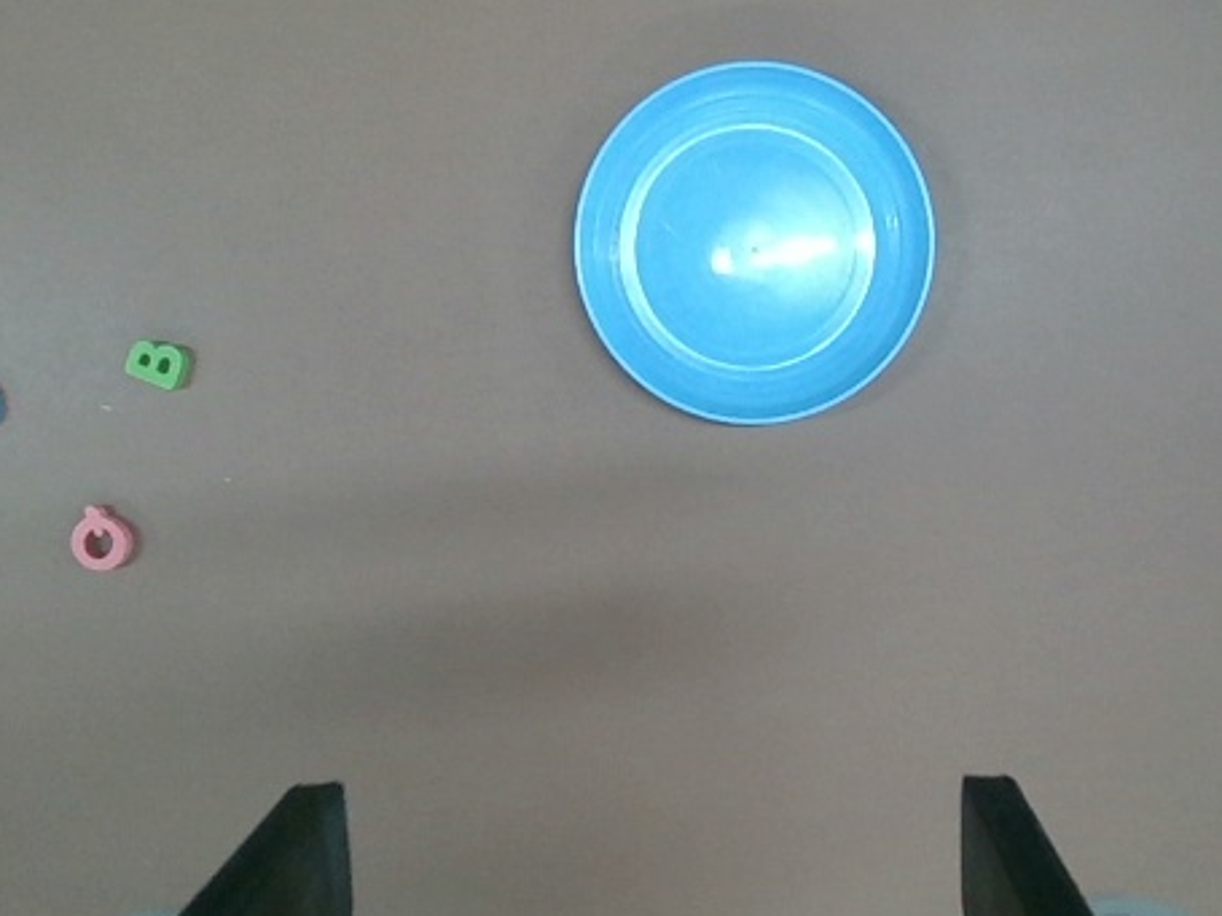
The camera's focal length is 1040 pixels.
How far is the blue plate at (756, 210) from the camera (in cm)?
56.9
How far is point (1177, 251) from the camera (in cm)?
59.1
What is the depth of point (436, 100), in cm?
59.4
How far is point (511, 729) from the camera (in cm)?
62.0
